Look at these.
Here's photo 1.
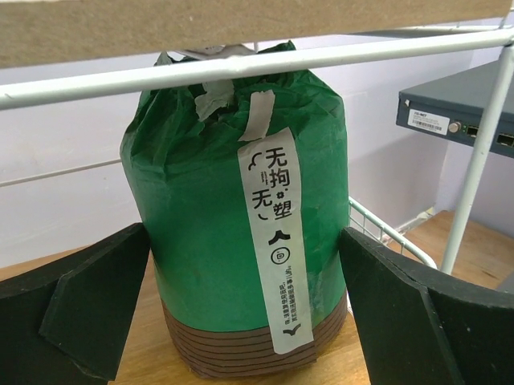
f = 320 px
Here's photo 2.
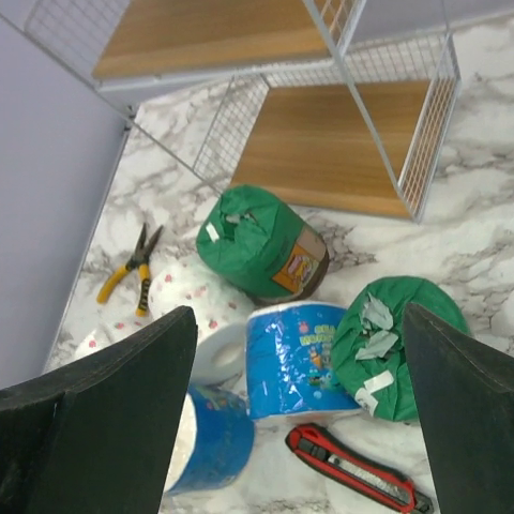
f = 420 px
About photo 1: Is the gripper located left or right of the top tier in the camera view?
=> right
